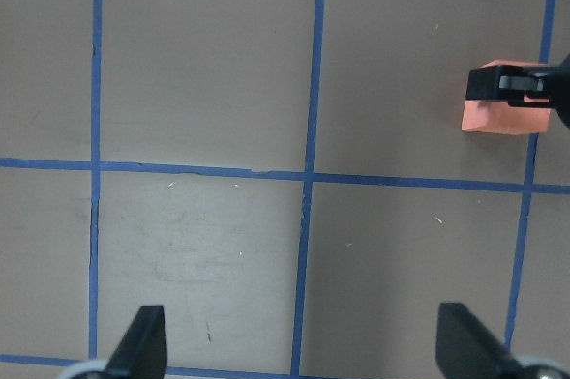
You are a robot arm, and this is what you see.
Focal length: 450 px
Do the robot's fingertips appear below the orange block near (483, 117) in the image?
yes
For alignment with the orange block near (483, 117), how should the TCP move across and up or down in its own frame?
right by 0.191 metres and up by 0.063 metres
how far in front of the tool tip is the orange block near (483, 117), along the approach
0.304 metres
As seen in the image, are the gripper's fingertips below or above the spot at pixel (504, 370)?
above
